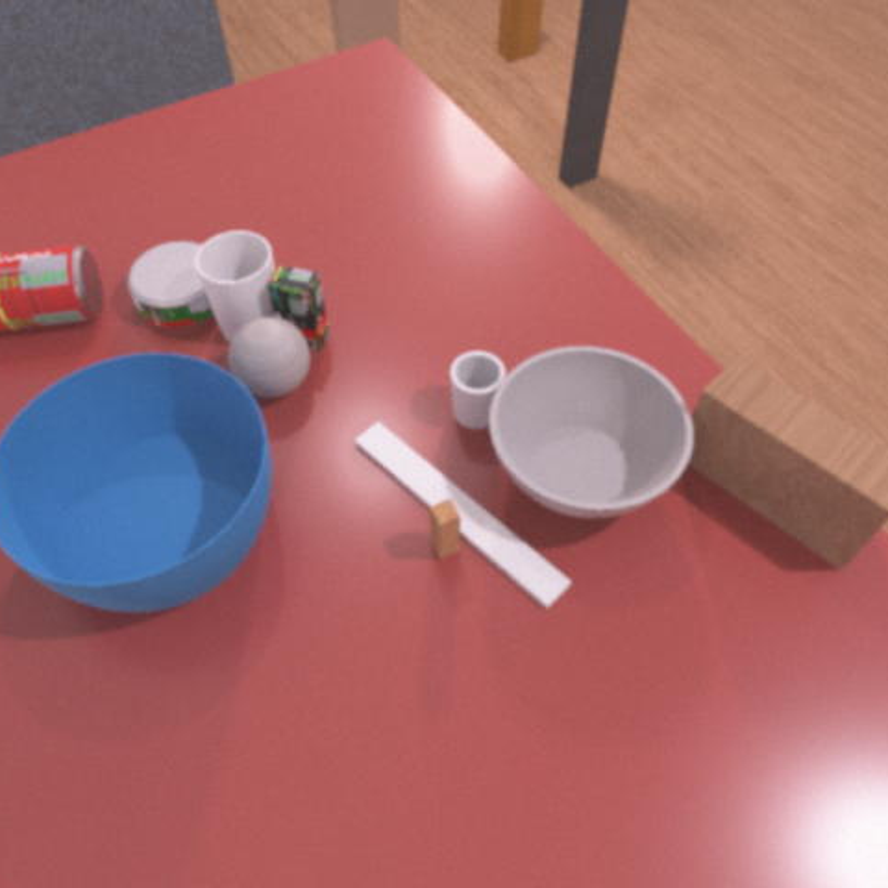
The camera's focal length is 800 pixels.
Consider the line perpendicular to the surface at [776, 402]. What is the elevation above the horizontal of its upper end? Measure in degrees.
90
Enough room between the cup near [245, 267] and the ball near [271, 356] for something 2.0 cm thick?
No.
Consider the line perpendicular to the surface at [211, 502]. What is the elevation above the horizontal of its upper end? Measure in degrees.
90
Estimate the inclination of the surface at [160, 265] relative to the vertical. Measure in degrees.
90
